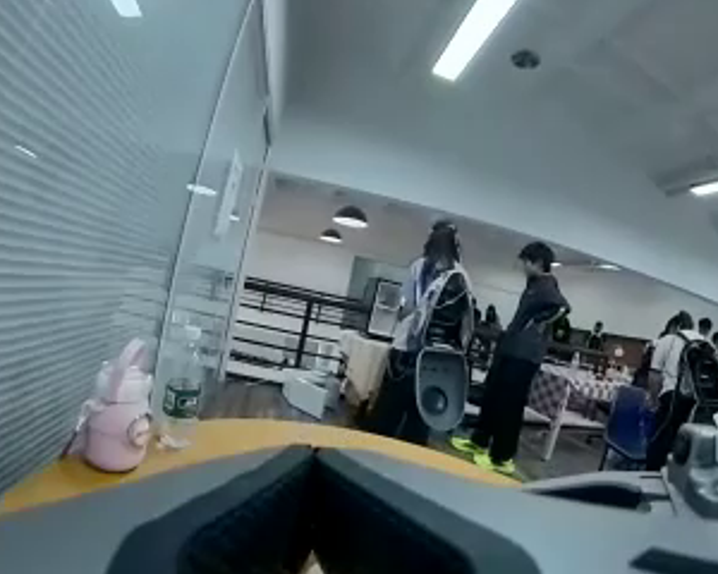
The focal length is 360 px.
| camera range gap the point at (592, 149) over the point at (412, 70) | 0.57 m |
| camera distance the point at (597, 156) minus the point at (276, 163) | 0.78 m |
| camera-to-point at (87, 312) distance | 0.68 m |
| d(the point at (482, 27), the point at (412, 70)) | 1.83 m |
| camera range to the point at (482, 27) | 1.93 m |
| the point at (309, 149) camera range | 3.49 m |
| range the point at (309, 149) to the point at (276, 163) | 0.38 m |
